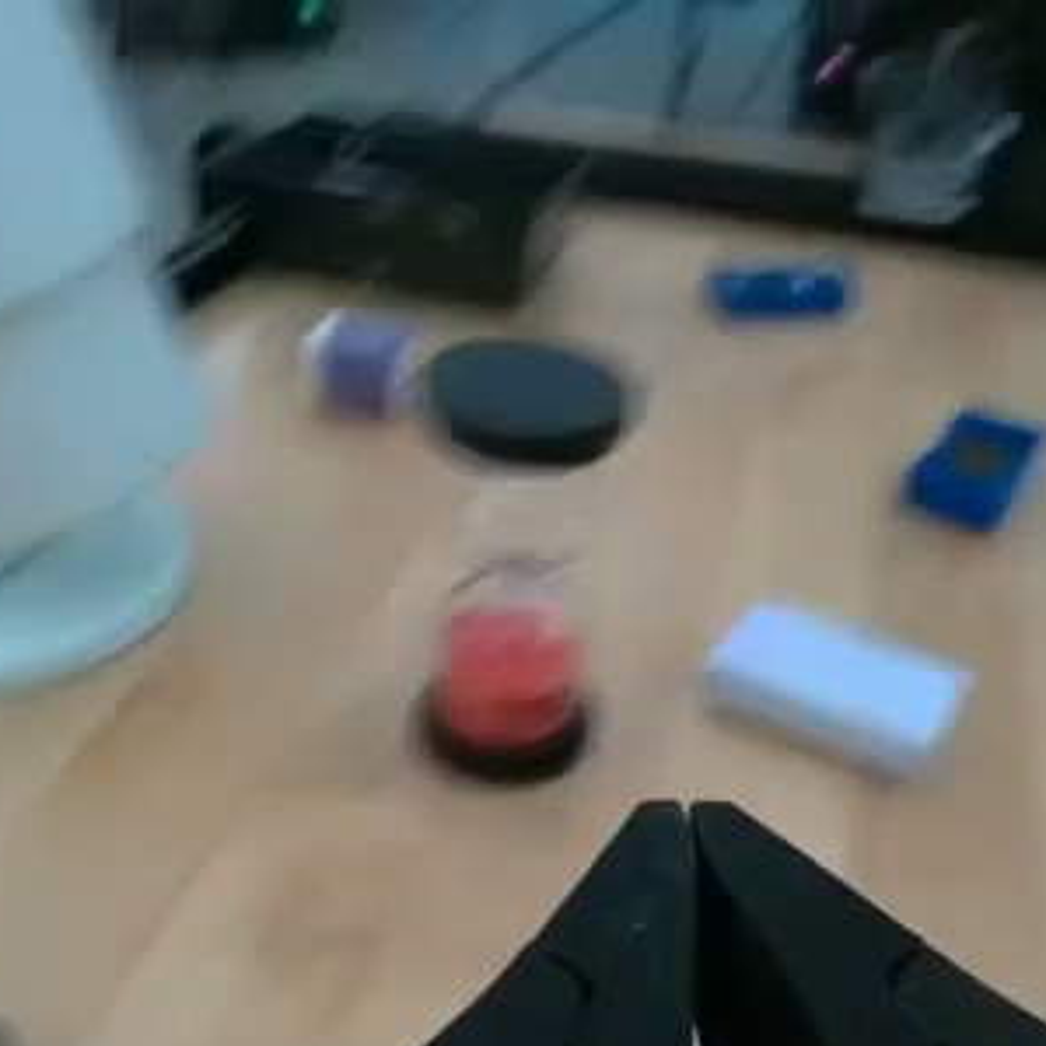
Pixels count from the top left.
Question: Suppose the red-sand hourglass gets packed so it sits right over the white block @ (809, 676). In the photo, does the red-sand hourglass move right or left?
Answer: right

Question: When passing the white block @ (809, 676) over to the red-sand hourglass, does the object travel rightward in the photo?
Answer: no

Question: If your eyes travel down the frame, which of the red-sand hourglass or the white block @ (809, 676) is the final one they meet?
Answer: the white block

